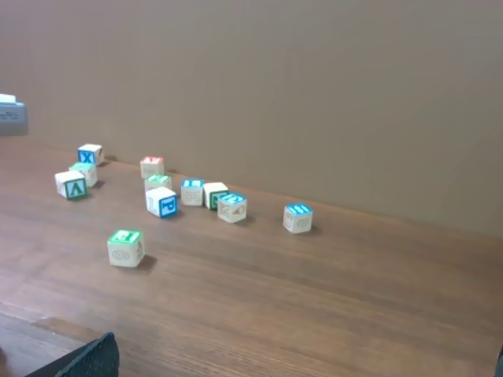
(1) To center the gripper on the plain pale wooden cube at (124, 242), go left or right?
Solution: Left
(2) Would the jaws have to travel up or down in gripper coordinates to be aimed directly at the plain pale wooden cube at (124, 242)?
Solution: Down
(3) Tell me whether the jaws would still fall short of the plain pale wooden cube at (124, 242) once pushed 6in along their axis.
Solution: Yep
